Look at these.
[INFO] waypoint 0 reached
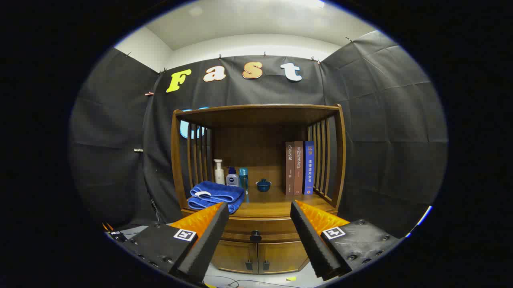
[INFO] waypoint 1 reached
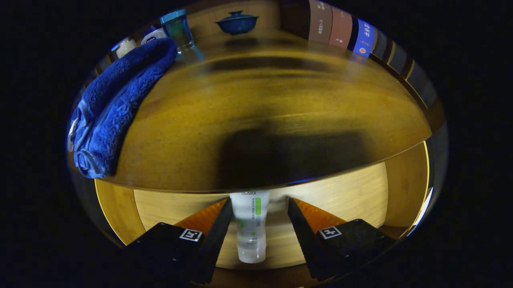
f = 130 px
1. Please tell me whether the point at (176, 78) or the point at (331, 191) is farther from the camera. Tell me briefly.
The point at (331, 191) sits farther back.
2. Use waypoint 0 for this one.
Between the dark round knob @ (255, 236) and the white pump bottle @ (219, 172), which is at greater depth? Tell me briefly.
the white pump bottle
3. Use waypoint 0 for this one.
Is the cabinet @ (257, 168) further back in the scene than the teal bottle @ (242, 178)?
Yes.
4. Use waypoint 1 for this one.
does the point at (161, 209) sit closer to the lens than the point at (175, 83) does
No.
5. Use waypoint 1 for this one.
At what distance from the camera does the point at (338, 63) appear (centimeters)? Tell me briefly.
The point at (338, 63) sits about 7.8 cm away.
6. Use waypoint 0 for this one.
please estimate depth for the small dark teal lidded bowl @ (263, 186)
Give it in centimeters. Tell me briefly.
Approximately 58.3 cm.
